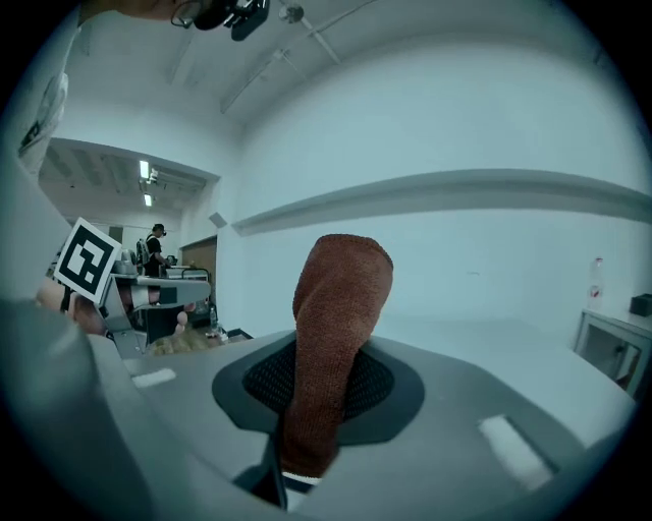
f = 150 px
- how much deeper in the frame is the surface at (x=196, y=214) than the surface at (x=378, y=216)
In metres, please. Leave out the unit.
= 2.02
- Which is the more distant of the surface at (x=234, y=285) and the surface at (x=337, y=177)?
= surface at (x=234, y=285)
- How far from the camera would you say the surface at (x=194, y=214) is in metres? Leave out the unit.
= 3.05
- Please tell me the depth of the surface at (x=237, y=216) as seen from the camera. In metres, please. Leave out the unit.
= 1.54
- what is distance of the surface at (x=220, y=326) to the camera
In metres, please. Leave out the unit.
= 1.64
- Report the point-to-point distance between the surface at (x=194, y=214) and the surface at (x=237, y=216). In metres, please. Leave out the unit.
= 2.80
